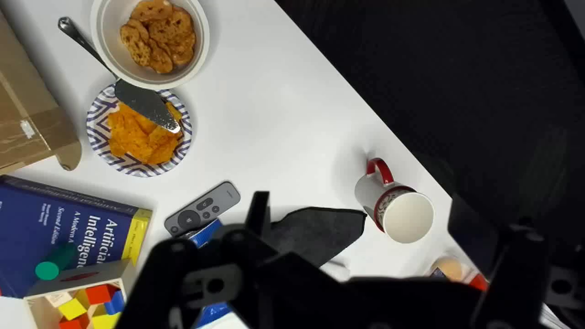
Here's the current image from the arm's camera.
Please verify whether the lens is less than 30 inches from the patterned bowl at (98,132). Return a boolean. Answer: true
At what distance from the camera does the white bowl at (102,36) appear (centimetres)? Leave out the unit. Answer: 46.2
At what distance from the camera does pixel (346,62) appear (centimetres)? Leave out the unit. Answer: 135.2
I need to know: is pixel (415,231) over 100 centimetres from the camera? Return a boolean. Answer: false
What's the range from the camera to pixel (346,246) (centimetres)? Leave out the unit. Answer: 67.6
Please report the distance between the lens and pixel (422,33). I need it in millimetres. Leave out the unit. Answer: 1384
